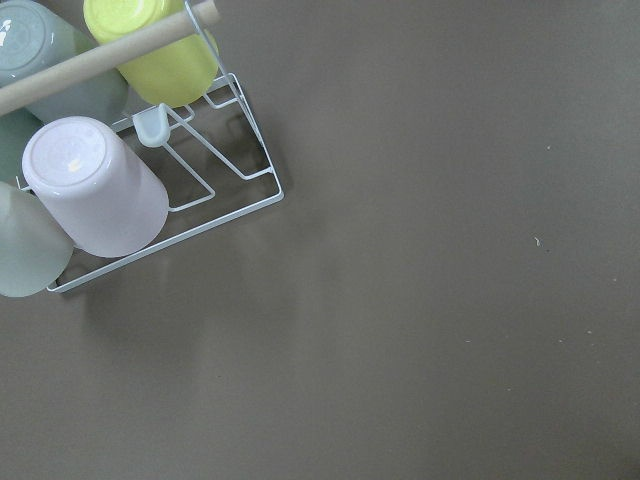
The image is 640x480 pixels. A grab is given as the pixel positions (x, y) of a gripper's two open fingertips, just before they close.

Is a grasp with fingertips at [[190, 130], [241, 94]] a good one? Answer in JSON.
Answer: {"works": false, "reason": "finger_hits_object"}

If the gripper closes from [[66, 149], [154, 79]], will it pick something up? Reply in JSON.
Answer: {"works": false, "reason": "misses"}

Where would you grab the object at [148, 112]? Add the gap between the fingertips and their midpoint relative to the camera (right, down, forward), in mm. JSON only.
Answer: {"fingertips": [[122, 170], [214, 102]], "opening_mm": 73, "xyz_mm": [-97, -68, 299]}

